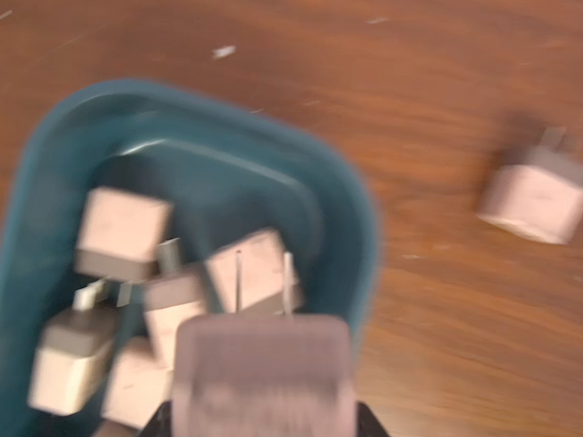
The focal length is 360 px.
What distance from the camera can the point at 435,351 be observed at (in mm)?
251

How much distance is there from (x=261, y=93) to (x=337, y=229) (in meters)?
0.091

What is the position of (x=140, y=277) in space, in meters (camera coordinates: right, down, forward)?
(-0.081, 0.029, 0.186)

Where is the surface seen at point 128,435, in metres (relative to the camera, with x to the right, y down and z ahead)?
(-0.089, 0.109, 0.193)

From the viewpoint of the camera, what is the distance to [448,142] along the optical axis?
0.237 meters

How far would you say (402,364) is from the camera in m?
0.249

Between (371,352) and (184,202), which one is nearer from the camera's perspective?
(184,202)

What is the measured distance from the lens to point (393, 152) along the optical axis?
0.763 ft

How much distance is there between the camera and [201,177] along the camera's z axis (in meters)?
0.216

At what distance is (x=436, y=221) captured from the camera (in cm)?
24.1

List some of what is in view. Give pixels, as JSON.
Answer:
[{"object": "pinkish-tan plug", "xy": [262, 379]}]

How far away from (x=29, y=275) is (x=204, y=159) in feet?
0.353

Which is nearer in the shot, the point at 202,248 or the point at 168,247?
the point at 168,247

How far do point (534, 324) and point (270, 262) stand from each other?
18.5 cm

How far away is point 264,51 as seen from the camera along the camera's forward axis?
21.6 centimetres

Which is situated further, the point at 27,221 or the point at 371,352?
the point at 371,352

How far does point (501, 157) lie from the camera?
0.243 meters

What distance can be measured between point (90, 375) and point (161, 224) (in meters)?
0.084
